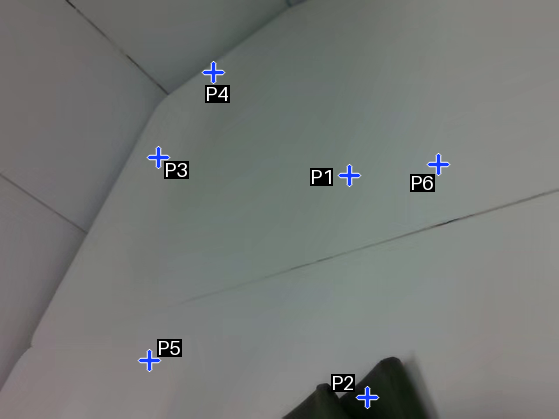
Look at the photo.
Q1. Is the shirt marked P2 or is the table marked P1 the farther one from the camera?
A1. The table is deeper.

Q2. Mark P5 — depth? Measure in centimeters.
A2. 54.4 cm, roughly.

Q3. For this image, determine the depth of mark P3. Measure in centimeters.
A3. Roughly 94.2 cm from the viewpoint.

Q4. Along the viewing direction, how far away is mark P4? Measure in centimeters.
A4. Around 103.7 cm.

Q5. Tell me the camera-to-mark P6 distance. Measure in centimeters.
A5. 42.6 cm, roughly.

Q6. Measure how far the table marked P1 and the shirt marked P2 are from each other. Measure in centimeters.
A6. Somewhere around 23.2 cm.

